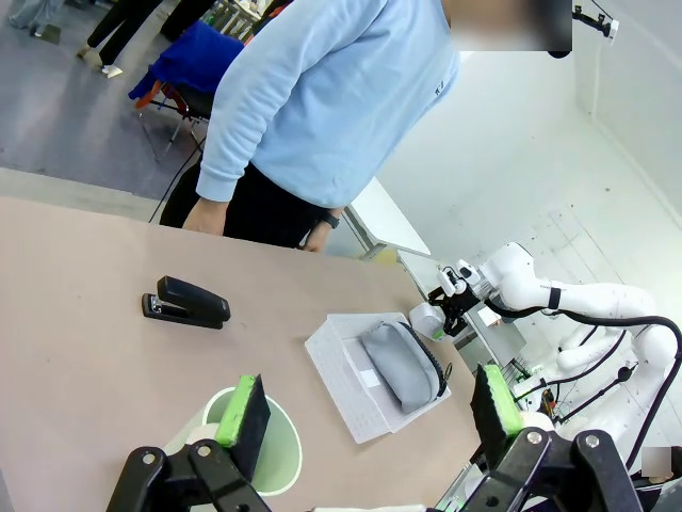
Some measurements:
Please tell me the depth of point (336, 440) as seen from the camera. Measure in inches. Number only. 21.4
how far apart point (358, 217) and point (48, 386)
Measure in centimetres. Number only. 115.2
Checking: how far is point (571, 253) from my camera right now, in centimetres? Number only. 282.9
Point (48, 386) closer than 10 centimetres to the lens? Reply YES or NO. NO
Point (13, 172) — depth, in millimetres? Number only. 1170
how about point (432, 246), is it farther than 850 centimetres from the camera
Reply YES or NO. NO
